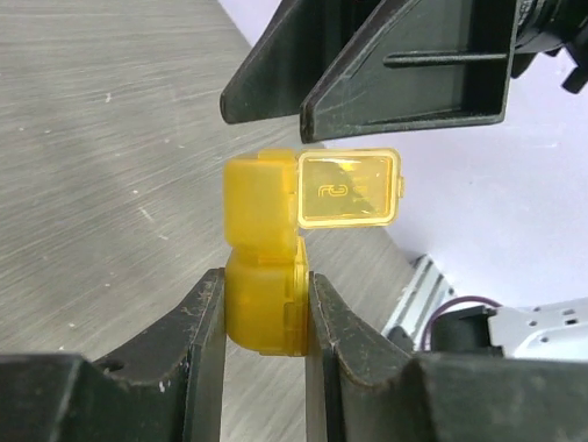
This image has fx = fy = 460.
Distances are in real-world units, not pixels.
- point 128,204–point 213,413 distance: 343 millimetres
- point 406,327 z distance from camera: 633 millimetres
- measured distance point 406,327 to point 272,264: 549 millimetres
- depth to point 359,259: 636 millimetres
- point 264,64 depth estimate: 189 millimetres
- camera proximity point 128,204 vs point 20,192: point 20,192
